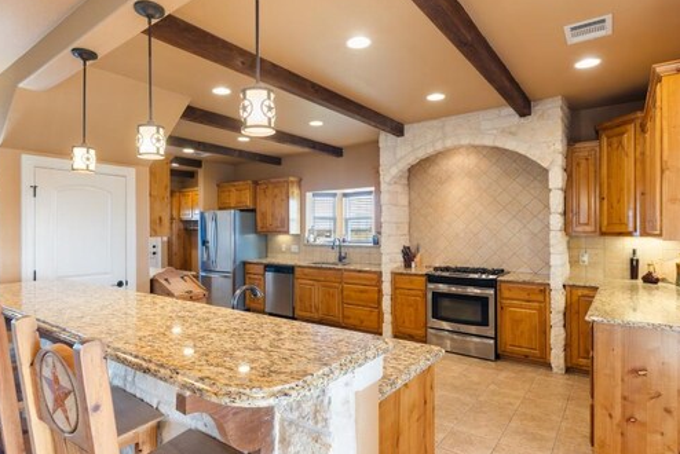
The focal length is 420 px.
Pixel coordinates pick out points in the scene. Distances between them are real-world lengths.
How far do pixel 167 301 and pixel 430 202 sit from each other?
14.1ft

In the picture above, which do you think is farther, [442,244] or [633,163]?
[442,244]

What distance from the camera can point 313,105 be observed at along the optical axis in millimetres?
4295

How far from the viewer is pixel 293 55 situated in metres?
3.03

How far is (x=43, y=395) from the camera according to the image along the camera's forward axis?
0.91 meters

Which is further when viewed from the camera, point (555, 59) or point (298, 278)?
point (298, 278)

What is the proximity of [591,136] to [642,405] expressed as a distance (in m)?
3.12

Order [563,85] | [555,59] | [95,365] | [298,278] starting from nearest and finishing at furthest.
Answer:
[95,365] < [555,59] < [563,85] < [298,278]

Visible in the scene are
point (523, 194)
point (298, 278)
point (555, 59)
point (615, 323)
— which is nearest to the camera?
point (615, 323)

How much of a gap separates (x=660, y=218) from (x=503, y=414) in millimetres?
1795

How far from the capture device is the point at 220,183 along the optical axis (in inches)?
296

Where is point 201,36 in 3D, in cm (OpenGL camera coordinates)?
(-86, 117, -256)

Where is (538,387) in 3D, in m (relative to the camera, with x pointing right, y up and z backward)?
(1.77, -1.44, -3.92)

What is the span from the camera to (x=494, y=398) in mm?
3663

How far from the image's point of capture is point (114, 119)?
11.6 feet

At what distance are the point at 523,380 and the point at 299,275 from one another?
3.28m

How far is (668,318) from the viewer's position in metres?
2.52

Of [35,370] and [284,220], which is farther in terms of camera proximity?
[284,220]

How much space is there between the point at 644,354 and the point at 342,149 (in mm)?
4817

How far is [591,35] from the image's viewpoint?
9.48 feet

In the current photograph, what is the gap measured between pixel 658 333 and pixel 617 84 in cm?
249

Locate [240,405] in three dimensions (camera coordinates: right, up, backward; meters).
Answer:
(-0.21, -0.37, -0.86)

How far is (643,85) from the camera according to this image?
3.99 m
